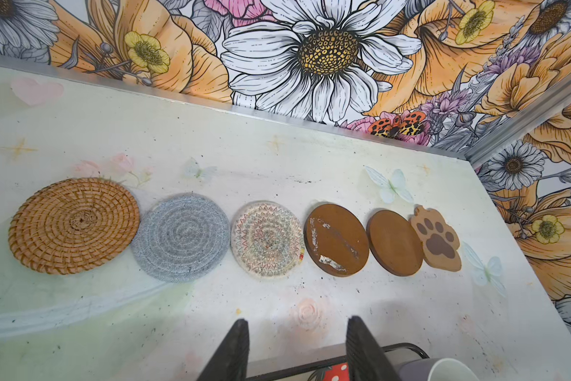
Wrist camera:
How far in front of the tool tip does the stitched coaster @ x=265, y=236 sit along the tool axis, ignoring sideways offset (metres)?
0.218
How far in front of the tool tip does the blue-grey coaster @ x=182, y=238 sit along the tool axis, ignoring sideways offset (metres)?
0.184
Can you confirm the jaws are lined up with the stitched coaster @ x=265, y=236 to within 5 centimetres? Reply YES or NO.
NO
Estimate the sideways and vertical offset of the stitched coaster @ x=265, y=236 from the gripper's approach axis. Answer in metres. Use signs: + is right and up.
[-0.043, -0.115]
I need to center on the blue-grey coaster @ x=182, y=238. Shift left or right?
left
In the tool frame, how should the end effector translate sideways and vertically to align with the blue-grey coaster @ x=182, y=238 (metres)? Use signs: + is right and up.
[-0.138, -0.092]
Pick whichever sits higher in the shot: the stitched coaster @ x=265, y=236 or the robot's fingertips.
the stitched coaster @ x=265, y=236
